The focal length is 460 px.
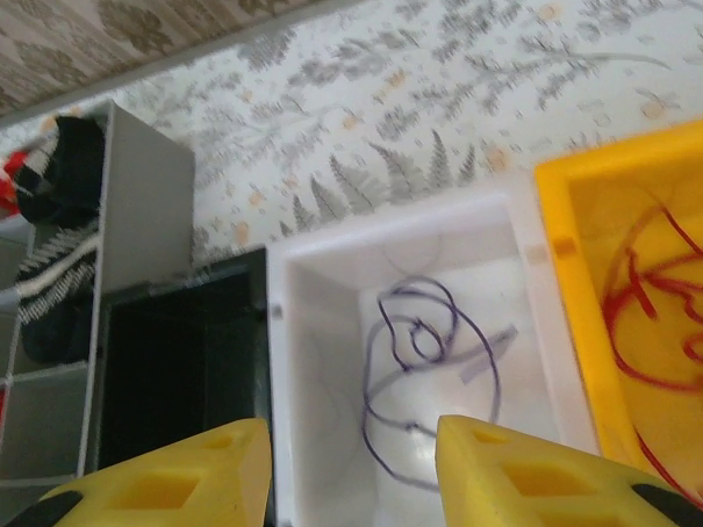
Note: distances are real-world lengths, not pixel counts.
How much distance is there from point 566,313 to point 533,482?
9.2cm

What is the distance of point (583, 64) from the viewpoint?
252mm

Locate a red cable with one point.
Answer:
[646,301]

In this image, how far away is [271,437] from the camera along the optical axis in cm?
19.1

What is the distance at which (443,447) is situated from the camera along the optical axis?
0.086 metres

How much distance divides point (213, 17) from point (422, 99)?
247 millimetres

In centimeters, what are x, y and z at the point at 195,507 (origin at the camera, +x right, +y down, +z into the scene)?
(-2.1, 3.3, 6.0)

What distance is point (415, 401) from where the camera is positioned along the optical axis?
0.243 m

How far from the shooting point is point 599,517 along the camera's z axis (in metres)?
0.058

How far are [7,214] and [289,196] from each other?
0.250m

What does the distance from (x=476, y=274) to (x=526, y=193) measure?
0.083m

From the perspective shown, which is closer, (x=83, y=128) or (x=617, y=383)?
(x=617, y=383)

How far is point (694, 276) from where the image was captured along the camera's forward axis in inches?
7.88

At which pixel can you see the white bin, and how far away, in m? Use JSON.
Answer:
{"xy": [321, 336], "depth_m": 0.224}

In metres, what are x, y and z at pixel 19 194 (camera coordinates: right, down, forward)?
(-0.234, -0.049, 0.314)

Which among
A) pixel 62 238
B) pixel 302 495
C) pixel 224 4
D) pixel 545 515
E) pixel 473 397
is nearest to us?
pixel 545 515

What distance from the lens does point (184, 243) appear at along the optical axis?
34.6 cm

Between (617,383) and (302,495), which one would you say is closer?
(617,383)

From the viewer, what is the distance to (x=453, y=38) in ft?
0.966

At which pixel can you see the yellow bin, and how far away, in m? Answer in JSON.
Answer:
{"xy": [559, 208], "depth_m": 0.160}
